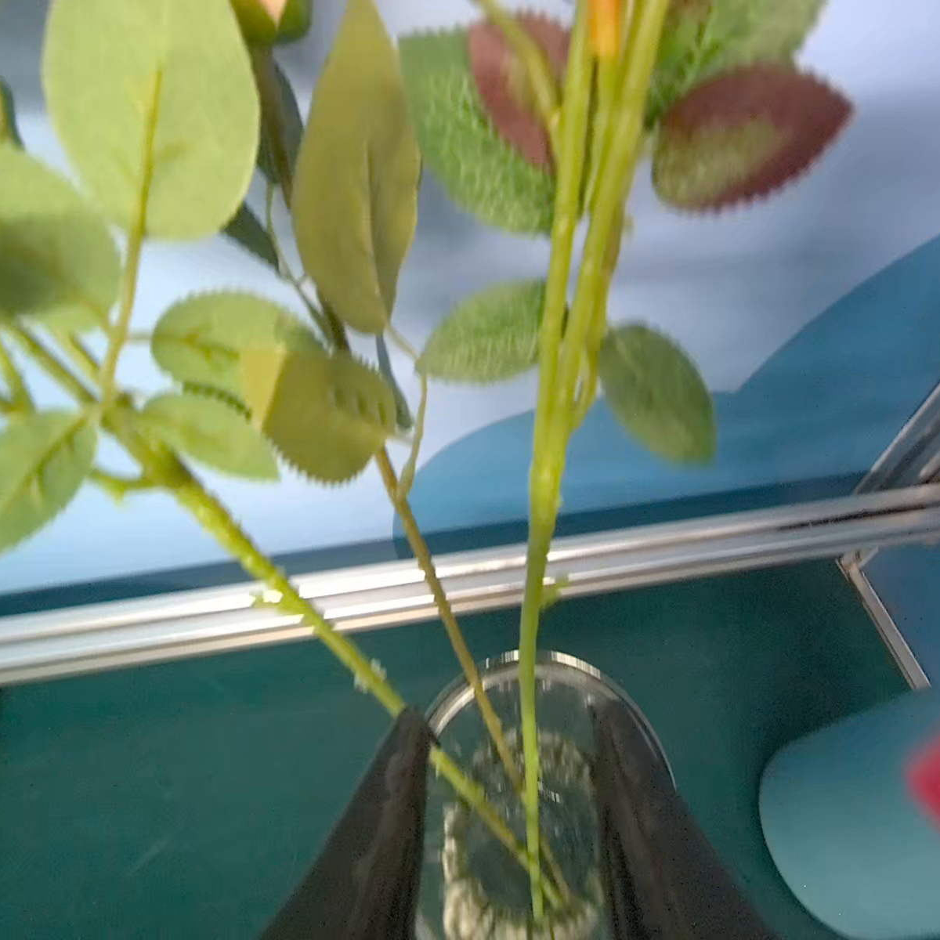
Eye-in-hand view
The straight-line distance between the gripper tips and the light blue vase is 308 millimeters.
